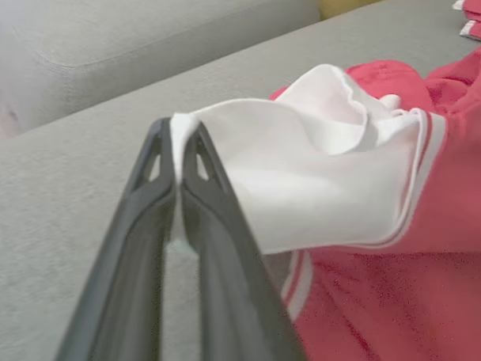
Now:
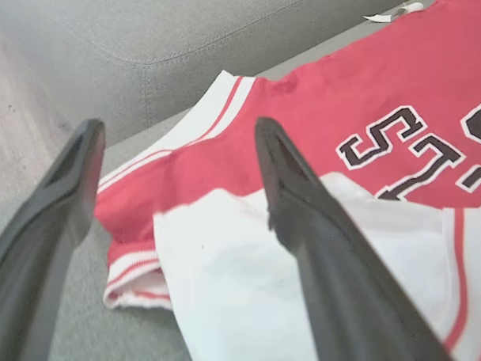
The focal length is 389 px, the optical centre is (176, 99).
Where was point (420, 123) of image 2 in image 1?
moved
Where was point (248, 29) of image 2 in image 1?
[163, 43]
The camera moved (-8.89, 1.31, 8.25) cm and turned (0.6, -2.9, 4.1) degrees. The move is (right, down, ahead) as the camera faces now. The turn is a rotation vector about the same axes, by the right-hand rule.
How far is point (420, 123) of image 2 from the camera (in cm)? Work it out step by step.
Match in image 1: it moved, so can't triangulate
Depth by eye ≈ 23.6 cm
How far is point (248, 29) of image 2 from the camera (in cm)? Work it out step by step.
Match in image 1: (163, 43)
Lens distortion: small
With the camera's turn undone = (163, 43) rotated by (-0.6, 2.9, -4.1) degrees = (179, 48)
Disparity in x = 179 − 248 = -69 px
Pixels from centre = 179 − 176 = 3 px
Depth = (focal length × move right − pixels from centre × move ahead) ÷ disparity = (389 × (-8.89) − 3 × 8.25) ÷ (-69) = (-3458.21 − 24.75) ÷ (-69) = -3482.96 ÷ (-69) = 50.5 cm
